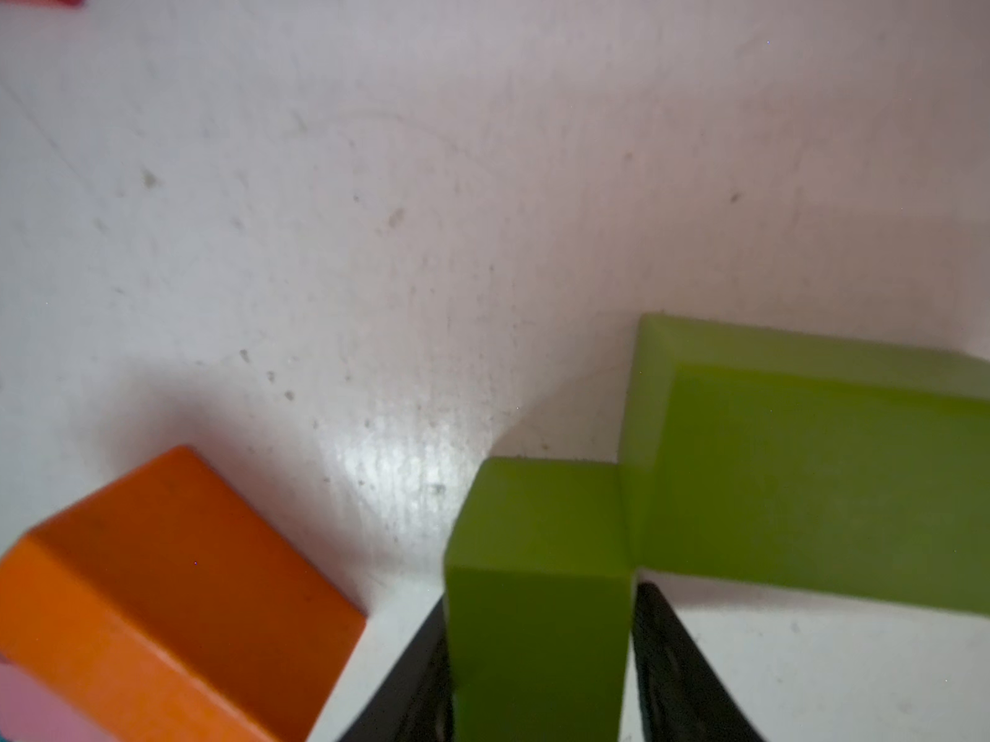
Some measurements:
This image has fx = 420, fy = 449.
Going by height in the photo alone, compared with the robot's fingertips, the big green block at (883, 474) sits higher.
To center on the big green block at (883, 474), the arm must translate right.
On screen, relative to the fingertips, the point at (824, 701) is lower.
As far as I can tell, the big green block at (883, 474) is 0.053 metres from the camera.
